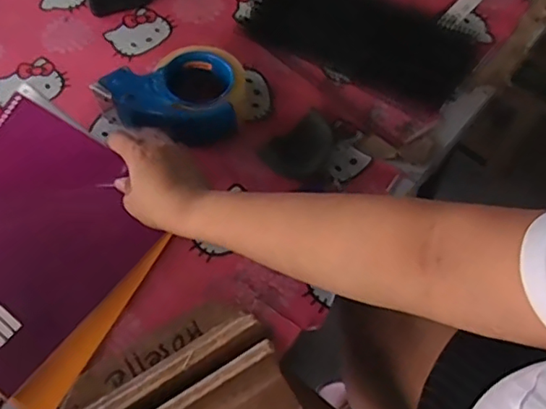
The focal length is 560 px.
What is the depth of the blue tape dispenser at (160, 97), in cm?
65.4
